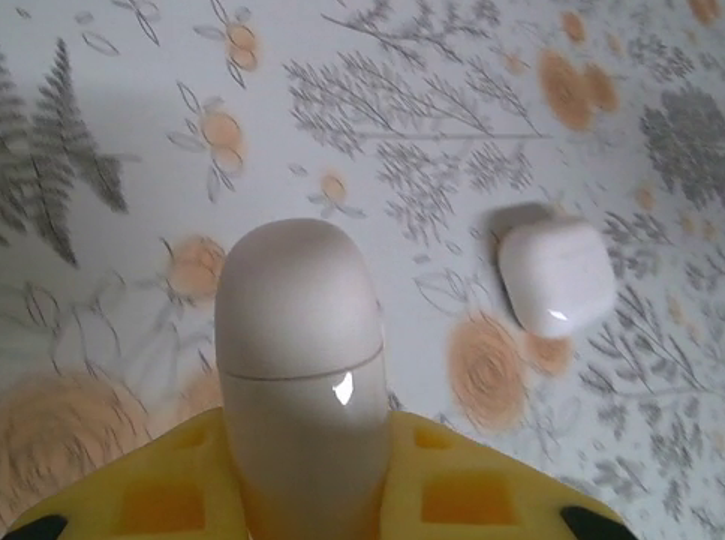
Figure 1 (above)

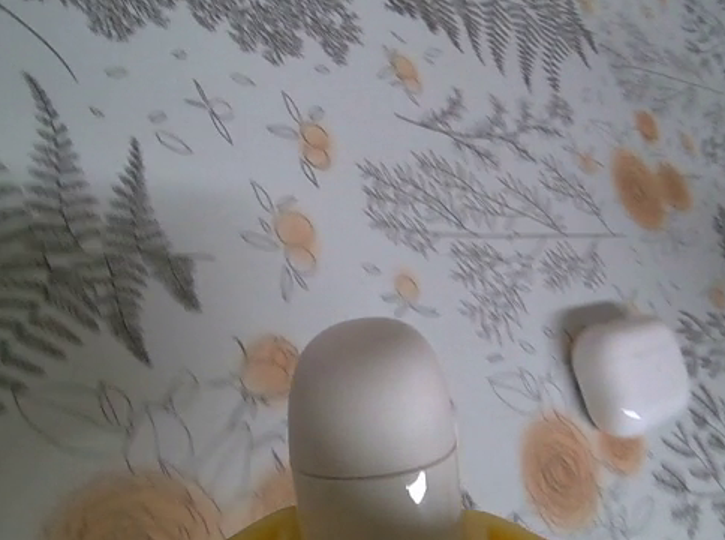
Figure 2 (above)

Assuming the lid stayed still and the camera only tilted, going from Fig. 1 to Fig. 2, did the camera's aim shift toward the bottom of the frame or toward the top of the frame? toward the top of the frame
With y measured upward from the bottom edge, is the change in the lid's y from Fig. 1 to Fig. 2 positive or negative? negative
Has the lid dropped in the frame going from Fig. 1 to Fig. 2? yes
